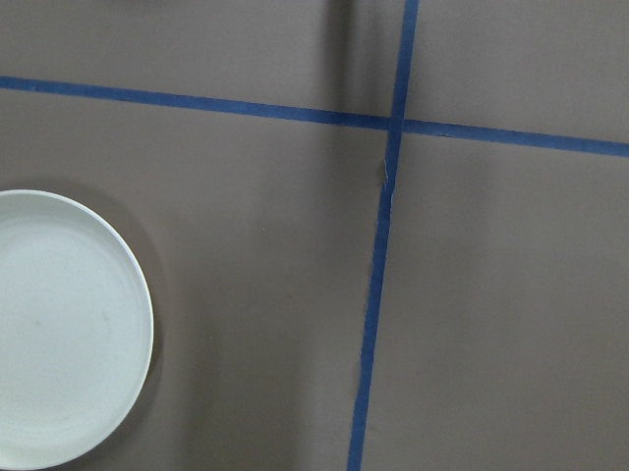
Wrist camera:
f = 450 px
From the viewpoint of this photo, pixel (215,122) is 35.4cm away.
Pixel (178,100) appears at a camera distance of 35.6cm.
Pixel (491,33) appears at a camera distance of 34.4cm.
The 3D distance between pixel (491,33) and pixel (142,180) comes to 29.2cm.
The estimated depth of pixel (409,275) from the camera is 34.3cm.
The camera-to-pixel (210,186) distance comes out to 35.3cm.
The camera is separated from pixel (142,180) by 35.7cm.
